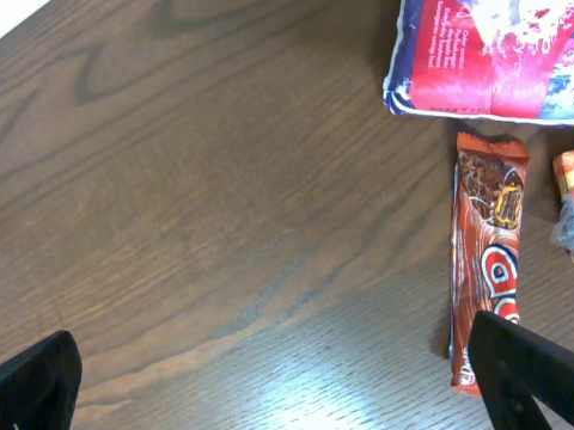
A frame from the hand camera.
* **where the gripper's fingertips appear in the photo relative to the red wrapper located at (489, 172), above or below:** below
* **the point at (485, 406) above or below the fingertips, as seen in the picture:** below
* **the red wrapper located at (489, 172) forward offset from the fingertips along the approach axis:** 182 millimetres
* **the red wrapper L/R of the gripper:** right
